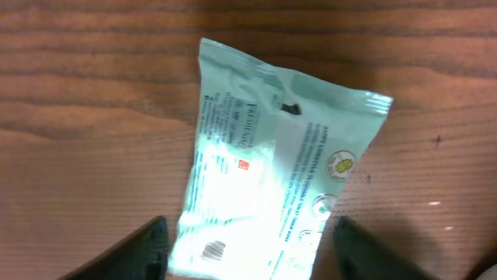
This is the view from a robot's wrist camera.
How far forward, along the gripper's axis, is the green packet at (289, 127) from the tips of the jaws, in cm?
2.8
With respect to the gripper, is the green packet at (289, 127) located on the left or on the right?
right
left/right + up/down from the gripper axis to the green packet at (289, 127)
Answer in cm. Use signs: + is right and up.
(1.7, 3.0)
